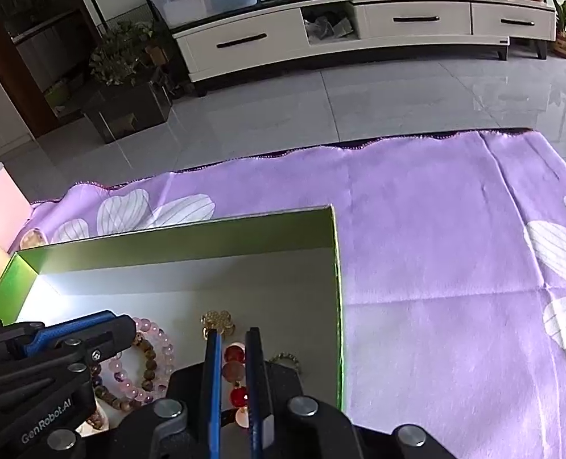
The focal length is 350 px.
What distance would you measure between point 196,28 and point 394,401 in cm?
164.5

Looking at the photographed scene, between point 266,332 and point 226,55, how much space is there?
1.575m

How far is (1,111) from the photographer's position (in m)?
1.880

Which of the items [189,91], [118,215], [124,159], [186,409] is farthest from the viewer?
[189,91]

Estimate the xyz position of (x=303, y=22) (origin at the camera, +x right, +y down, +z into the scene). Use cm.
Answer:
(12.1, -93.9, 139.1)

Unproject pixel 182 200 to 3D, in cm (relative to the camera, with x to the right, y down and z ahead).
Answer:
(-10.6, -3.2, 36.1)

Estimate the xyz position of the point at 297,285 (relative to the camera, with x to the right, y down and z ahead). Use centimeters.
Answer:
(1.0, 3.9, 24.6)

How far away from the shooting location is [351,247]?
27.0cm

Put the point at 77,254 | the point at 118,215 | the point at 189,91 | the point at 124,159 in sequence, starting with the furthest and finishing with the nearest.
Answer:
1. the point at 189,91
2. the point at 124,159
3. the point at 118,215
4. the point at 77,254

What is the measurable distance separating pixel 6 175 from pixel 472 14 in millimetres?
1873

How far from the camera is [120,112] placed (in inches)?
59.00

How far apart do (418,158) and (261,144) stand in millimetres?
964

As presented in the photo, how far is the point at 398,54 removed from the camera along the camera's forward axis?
1.509 metres

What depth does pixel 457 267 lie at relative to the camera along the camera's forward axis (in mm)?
237

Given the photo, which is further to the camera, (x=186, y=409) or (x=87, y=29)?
(x=87, y=29)

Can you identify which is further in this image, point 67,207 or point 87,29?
point 87,29

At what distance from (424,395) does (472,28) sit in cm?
180.5

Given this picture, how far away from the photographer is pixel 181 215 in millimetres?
344

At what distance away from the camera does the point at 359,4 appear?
131.7cm

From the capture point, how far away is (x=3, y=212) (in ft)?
1.224

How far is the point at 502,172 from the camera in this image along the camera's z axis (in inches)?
11.54

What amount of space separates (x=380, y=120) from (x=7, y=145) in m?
2.703
